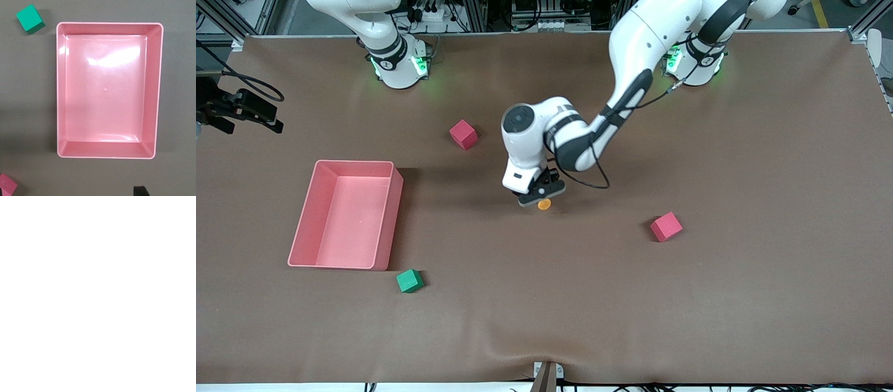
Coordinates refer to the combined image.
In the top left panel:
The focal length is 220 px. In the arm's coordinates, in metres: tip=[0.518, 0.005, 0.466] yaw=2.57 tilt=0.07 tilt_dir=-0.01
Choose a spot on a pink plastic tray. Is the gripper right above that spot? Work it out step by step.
Pink plastic tray: at (61, 91)
Where the gripper would land: (86, 105)
Offset right in the image ≈ -0.061 m
Offset up in the image ≈ 0.044 m
Image right, in the arm's axes = (cos(yaw), sin(yaw)) = (cos(2.57), sin(2.57)) = (-0.841, 0.541)
Image up, in the arm's axes = (-sin(yaw), cos(yaw)) = (-0.541, -0.841)
Move = offset right * image right + offset up * image up = -0.061 * (-0.841, 0.541) + 0.044 * (-0.541, -0.841) = (0.027, -0.070) m
New position = tip + move = (0.518, 0.005) + (0.027, -0.070) = (0.545, -0.065) m
Length of the move = sqrt(0.027^2 + (-0.070)^2) = 0.075 m
Lined up (within 0.02 m)? 0.075 >= 0.02, so no
